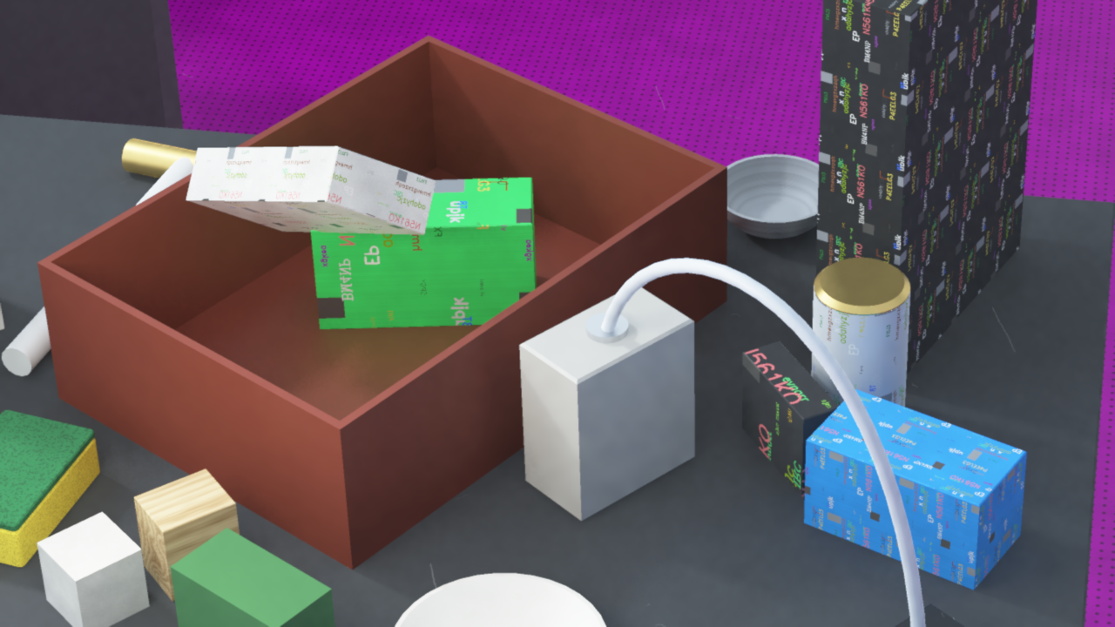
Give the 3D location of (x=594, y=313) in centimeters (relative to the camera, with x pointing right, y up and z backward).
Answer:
(2.5, 0.0, -205.7)

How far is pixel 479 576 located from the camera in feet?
6.532

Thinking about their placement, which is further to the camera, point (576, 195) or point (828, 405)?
point (576, 195)

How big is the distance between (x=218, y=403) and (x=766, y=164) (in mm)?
541

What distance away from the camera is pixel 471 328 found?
88.50 inches

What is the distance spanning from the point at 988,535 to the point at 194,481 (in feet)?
1.729

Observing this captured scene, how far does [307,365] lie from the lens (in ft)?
7.274

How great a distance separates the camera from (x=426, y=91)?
93.74 inches

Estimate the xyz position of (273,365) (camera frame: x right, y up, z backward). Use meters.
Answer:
(-0.209, -0.038, -2.218)

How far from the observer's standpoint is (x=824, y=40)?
2.046m

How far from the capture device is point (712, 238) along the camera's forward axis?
2223mm

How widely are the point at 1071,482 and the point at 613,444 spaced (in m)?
0.319

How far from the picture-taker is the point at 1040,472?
2.096 m

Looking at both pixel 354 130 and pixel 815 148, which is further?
pixel 815 148

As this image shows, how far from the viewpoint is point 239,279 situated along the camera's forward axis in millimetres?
2294

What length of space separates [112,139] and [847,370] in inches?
28.10

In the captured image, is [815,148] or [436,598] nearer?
[436,598]
